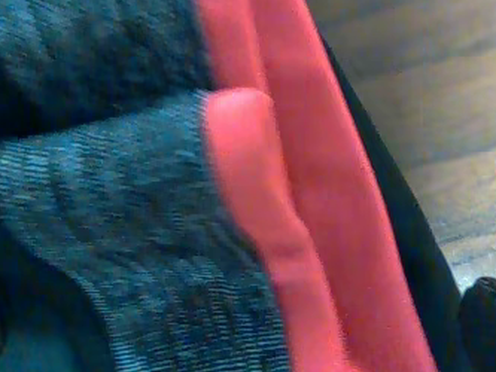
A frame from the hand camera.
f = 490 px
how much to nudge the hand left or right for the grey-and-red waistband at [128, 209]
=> About 17 mm left, I think.
